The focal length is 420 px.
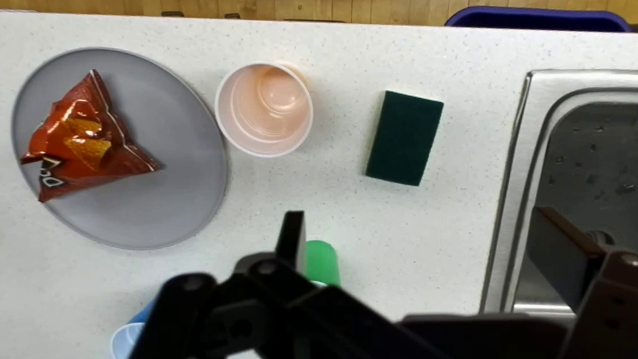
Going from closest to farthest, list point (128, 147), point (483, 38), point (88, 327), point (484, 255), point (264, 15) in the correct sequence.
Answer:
point (483, 38)
point (128, 147)
point (484, 255)
point (88, 327)
point (264, 15)

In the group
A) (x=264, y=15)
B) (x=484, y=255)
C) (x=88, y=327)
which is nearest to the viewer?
(x=484, y=255)

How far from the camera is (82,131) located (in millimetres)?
477

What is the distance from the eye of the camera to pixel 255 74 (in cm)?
44.8

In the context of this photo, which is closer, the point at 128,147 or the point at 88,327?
the point at 128,147

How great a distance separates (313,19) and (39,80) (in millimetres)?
905

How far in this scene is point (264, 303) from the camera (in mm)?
106

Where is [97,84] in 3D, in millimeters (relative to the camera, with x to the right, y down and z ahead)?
(-248, -107, 480)

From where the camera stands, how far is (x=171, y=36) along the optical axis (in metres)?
0.488

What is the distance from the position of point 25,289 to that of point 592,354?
2.487 ft

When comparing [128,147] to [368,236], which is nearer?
[128,147]

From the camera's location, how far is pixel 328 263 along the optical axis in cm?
52.7

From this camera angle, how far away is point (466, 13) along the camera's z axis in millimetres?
809

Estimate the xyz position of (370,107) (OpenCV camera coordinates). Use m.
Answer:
(0.063, -0.087, 0.502)

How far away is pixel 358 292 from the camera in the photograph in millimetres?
605

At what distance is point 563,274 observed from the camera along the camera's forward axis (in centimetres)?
13.2

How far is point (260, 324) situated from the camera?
10.9cm

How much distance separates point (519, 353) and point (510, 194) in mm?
496

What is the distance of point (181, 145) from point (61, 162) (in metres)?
0.129

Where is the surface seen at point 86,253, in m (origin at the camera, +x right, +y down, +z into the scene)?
(-0.329, 0.105, 0.609)

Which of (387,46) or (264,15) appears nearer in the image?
(387,46)

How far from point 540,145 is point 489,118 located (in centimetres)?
7.6

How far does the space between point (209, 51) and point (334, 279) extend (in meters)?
0.308
